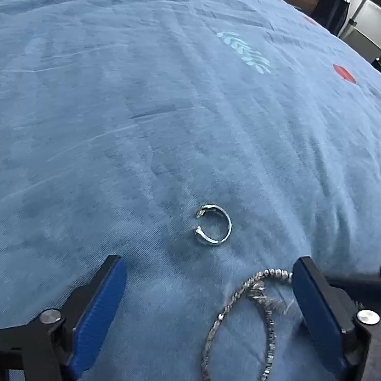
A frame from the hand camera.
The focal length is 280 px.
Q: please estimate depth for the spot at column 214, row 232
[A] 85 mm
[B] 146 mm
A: [B]
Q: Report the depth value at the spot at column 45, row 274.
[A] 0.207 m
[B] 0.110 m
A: [B]
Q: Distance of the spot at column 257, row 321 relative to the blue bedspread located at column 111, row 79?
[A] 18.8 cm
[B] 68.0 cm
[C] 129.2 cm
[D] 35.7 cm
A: [A]
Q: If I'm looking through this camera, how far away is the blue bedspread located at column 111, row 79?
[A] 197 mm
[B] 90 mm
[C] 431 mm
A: [A]
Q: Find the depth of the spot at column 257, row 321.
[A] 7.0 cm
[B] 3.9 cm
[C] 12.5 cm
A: [C]
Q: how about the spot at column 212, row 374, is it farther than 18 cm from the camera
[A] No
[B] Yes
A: [A]
